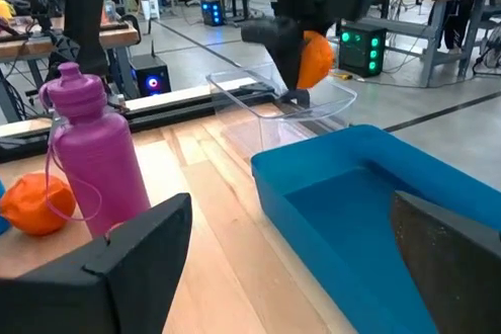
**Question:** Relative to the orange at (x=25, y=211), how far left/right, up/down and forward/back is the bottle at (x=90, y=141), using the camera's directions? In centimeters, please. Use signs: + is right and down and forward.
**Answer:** (9.6, -7.5, -4.7)

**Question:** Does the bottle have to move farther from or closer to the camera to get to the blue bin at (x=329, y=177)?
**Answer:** farther

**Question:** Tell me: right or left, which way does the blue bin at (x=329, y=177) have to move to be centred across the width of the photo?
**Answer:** left

